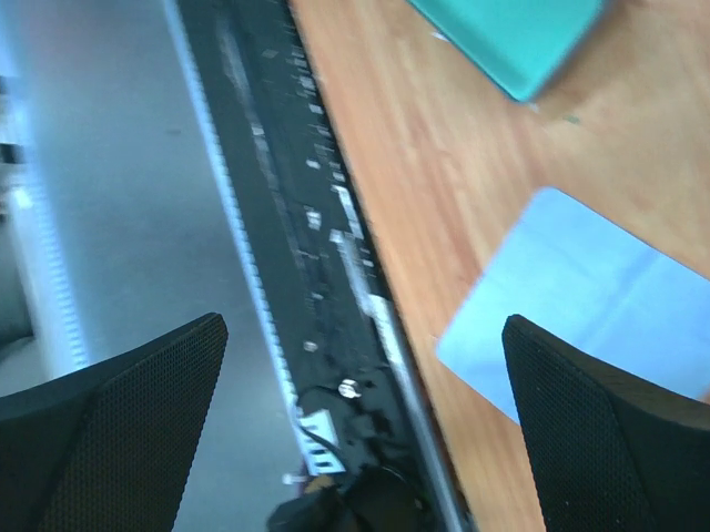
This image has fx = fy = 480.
Operator: is the black rail seen at x=336, y=277 nearer to camera compared to point x=94, y=269
Robot: yes
Operator: I want the depth gap: how far behind point x=698, y=108 is point x=483, y=150? (in mm) Reply in plain English.
Robot: Around 69 mm deeper.
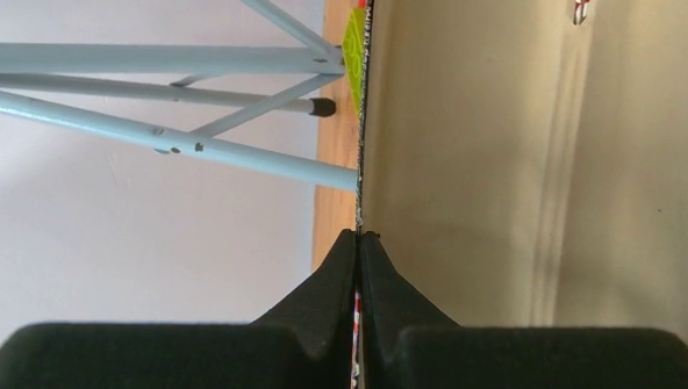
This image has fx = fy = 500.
Operator: is point x=244, y=186 nearer to camera compared to point x=67, y=62
Robot: no
Operator: I want the depth gap: how far behind point x=110, y=84 is point x=48, y=246? (in mm) Reply in plain English.
Robot: Around 250 mm deeper.
